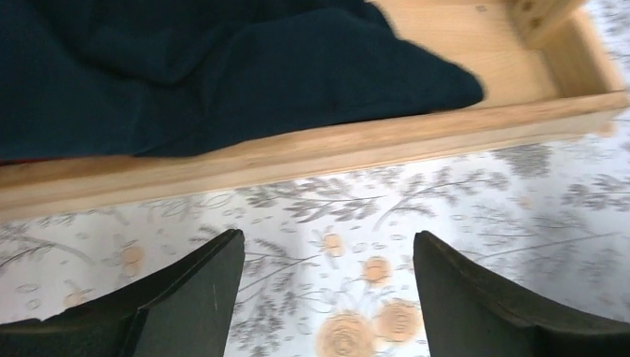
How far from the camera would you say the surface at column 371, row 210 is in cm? 30.7 cm
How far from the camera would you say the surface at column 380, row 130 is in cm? 27.4 cm
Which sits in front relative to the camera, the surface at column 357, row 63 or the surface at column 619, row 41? The surface at column 357, row 63
